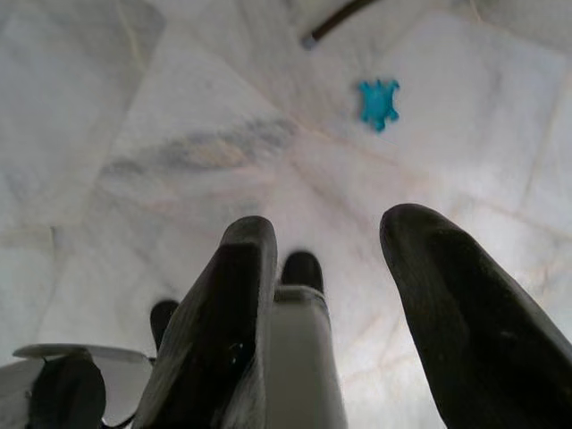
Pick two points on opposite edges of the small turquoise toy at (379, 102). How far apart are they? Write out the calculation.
True size ≈ 9.0 cm
Endpoints: (379, 79), (379, 131)
Size in the image = 131 - 79 = 52 px
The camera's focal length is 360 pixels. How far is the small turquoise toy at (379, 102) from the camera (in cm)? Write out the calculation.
Distance from the camera = focal length · true size / size in the image = 360 · 9.0 / 52 = 62.3 cm
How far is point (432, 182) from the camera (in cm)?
63.2
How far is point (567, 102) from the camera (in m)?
0.617
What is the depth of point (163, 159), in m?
0.675
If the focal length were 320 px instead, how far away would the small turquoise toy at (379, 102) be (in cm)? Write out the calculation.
Distance from the camera = focal length · true size / size in the image = 320 · 9.0 / 52 = 55.4 cm
